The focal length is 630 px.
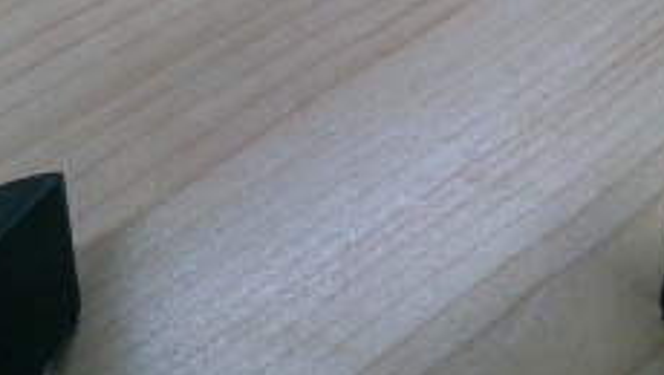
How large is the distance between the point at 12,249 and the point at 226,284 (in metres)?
0.057

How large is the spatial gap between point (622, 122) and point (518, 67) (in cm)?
2.7

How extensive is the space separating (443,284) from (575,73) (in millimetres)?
64

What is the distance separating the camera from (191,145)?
141mm

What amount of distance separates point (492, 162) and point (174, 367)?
80 millimetres

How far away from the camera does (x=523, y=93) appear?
0.150 meters

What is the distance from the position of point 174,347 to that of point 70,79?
0.232 feet

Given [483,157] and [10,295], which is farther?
[483,157]

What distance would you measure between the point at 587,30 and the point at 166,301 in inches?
4.75

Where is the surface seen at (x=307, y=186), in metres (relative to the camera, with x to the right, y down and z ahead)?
(-0.006, 0.000, 0.138)

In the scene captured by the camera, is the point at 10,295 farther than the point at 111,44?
No

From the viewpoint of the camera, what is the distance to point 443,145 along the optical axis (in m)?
0.144

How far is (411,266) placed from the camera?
0.132m

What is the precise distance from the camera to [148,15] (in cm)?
15.6

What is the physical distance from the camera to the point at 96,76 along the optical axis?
14.8 cm

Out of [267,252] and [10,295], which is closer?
[10,295]

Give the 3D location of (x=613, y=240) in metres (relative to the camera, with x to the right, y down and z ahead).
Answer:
(0.059, 0.011, 0.136)

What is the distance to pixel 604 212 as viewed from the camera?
0.139 m

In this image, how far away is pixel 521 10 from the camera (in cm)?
16.1

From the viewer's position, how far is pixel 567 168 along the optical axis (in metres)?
0.142

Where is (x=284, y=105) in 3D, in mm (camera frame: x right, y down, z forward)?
(-11, -19, 147)
